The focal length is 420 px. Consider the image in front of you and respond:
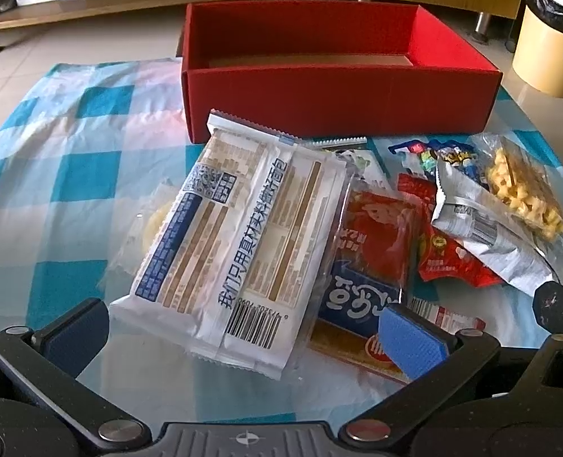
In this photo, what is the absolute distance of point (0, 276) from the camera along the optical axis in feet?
0.817

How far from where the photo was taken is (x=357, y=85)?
0.322 m

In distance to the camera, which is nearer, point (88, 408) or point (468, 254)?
point (88, 408)

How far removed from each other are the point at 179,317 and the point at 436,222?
0.158 m

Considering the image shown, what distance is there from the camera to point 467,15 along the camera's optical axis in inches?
44.07

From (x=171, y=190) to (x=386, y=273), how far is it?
166mm

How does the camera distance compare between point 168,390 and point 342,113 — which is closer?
point 168,390

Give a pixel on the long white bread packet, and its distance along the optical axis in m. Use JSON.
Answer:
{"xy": [236, 240], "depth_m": 0.217}

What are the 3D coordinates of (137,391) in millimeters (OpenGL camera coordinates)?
(-81, -95, -218)

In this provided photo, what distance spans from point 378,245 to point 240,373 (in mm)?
112

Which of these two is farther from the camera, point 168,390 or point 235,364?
point 168,390

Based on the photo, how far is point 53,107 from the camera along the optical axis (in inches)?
14.57

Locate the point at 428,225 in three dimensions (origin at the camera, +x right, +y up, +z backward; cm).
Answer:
(10.2, 0.1, -27.9)

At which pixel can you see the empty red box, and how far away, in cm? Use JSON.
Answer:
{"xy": [338, 76], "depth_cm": 31.3}

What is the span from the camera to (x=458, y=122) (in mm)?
364

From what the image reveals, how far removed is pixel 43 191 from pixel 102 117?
0.102 meters

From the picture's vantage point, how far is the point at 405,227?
0.270 meters

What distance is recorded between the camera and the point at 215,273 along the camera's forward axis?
20.6 centimetres

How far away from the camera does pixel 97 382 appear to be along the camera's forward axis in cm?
21.8
